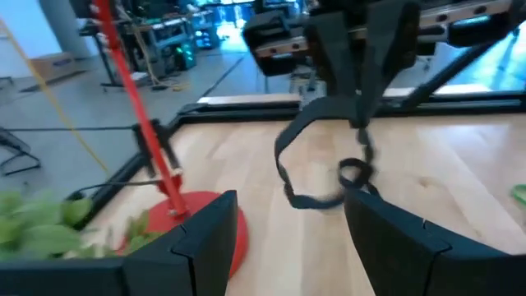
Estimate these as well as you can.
how much further forward from the gripper tips to the plant at [39, 235]
A) 2 centimeters
B) 1 centimeter
C) 4 centimeters
A) 2 centimeters
alignment move for the plant at [39, 235]?
A) right: 13 centimeters, then down: 4 centimeters
B) left: 13 centimeters, then up: 4 centimeters
C) left: 13 centimeters, then down: 4 centimeters
D) right: 13 centimeters, then up: 4 centimeters
C) left: 13 centimeters, then down: 4 centimeters
